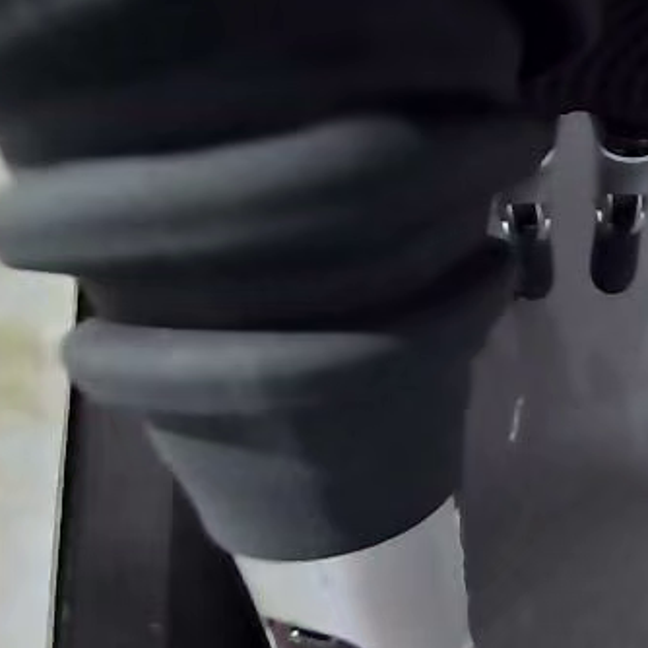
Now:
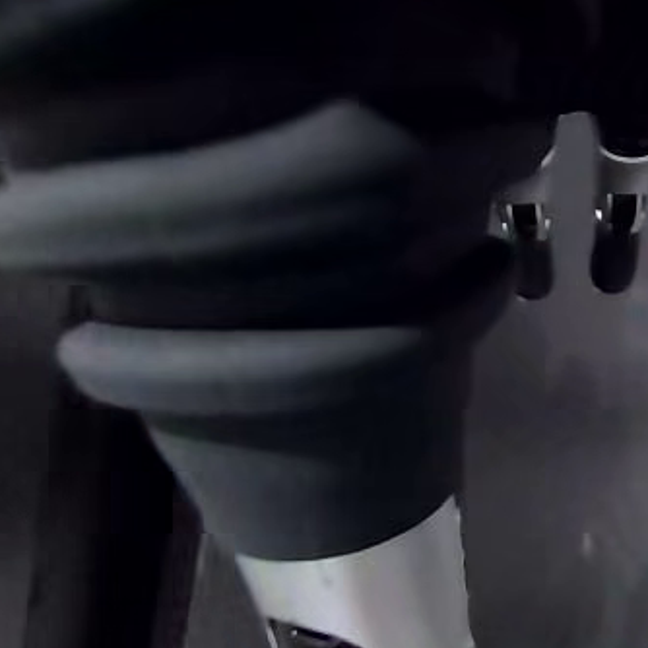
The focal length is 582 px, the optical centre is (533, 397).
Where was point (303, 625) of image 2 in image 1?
on the gripper
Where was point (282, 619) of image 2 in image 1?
on the gripper
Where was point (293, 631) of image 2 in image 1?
on the gripper
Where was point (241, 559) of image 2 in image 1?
on the gripper
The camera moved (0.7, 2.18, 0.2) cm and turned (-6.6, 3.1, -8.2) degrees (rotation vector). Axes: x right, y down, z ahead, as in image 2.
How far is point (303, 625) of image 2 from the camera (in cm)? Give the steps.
Match in image 1: it moves with the camera, so can't triangulate
Depth by eye ≈ 6.6 cm
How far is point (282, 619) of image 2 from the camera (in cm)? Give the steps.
Match in image 1: it moves with the camera, so can't triangulate
Depth by eye ≈ 6.7 cm
